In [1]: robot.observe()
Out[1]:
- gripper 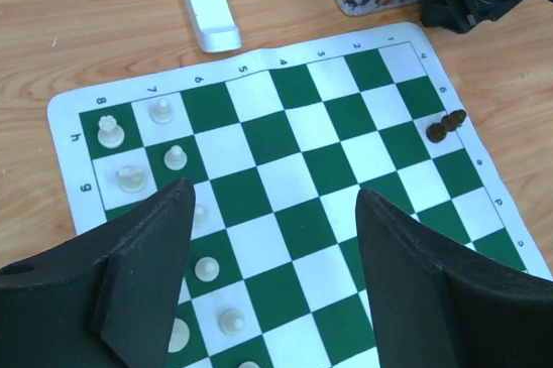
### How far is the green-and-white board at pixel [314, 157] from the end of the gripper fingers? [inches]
about 7.7 in

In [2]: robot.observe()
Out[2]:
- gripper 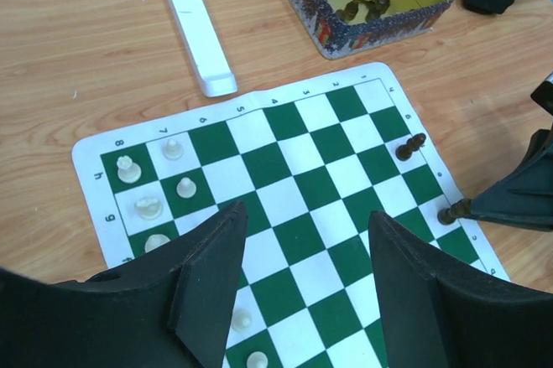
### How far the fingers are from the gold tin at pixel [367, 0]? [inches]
about 15.0 in

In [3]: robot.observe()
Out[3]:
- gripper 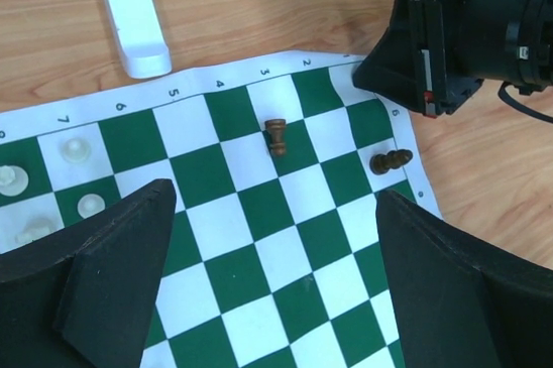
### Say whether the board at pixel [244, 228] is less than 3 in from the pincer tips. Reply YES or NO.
NO

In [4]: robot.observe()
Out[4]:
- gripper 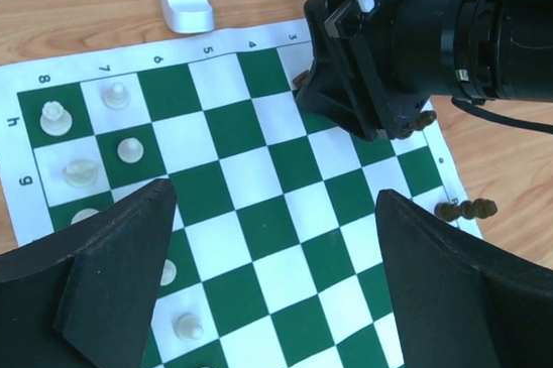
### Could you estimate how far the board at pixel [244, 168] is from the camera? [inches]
about 12.3 in

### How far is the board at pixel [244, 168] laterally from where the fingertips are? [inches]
0.9 in to the left

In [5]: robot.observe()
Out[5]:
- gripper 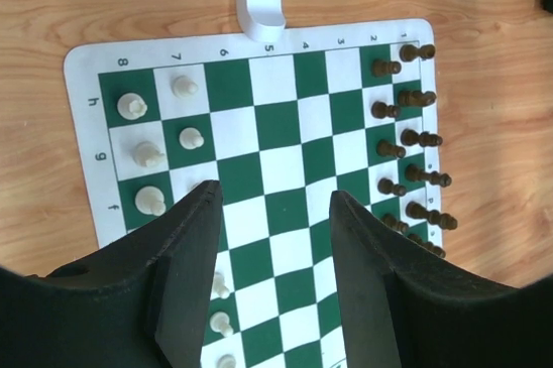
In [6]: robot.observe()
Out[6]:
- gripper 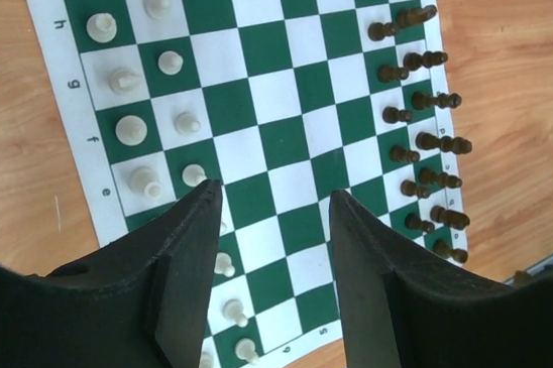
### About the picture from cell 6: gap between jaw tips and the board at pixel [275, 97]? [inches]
about 7.8 in

